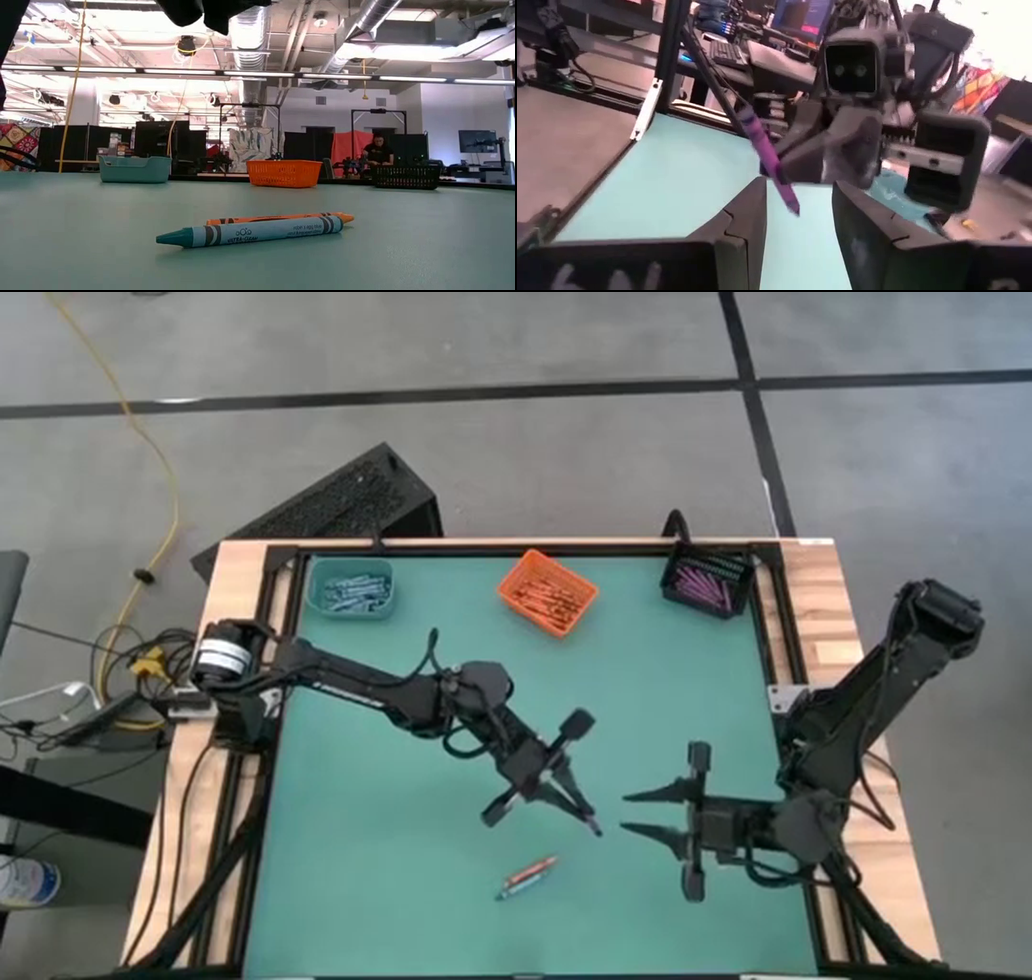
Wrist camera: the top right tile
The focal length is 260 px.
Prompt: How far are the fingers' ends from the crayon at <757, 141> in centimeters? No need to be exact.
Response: 4 centimetres

